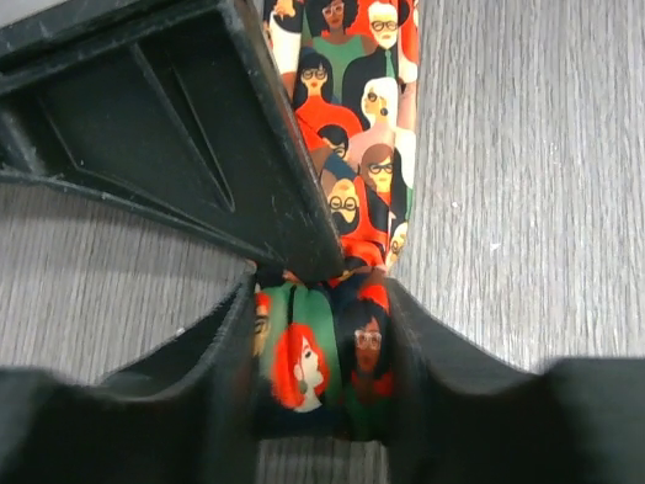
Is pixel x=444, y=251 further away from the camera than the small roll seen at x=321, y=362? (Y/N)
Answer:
Y
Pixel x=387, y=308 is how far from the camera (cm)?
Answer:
11.9
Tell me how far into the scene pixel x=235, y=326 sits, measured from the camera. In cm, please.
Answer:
10.2
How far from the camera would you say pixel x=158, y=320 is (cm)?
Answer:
15.4
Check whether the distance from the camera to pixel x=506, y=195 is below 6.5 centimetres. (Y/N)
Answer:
N
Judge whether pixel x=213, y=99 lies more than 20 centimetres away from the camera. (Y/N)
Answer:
N
